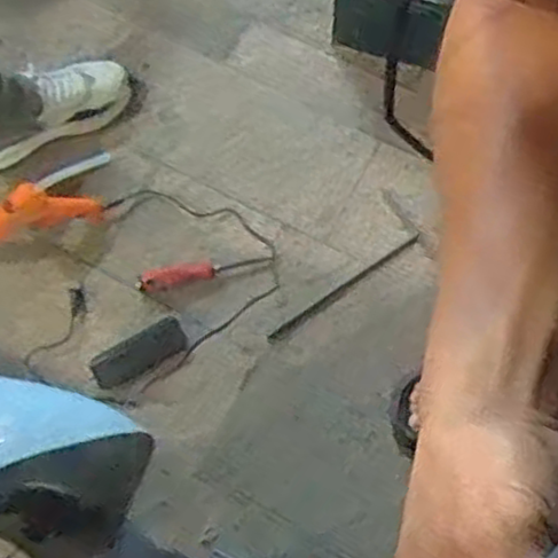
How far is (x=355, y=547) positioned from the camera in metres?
1.115

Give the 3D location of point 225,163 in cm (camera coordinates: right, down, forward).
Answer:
(-8.2, -17.6, 128.9)

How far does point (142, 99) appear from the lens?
128.8cm

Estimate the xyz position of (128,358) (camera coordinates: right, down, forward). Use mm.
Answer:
(-207, 109, 1162)

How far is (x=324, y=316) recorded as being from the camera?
3.987ft

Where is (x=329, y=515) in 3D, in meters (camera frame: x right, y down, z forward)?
(0.068, 0.320, 1.135)

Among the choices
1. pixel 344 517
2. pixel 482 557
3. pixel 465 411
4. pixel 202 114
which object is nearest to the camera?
pixel 482 557

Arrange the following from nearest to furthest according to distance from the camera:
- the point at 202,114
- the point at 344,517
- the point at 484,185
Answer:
1. the point at 484,185
2. the point at 344,517
3. the point at 202,114

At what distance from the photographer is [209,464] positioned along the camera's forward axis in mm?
1152

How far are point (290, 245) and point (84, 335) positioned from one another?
32.3 cm

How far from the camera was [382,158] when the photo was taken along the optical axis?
1289 millimetres

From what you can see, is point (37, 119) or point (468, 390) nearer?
point (468, 390)

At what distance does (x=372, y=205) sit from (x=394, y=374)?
0.256 m

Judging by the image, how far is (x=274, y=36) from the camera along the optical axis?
1.363 m

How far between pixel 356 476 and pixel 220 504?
0.624 ft

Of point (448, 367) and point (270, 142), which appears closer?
point (448, 367)

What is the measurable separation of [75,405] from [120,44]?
76.9 centimetres

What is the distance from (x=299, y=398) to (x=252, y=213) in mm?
282

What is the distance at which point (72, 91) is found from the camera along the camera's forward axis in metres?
1.235

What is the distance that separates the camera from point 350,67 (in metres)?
1.338

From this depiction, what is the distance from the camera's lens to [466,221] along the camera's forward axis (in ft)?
1.135

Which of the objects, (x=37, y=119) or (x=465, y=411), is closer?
(x=465, y=411)

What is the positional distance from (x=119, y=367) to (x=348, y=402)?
1.063 feet
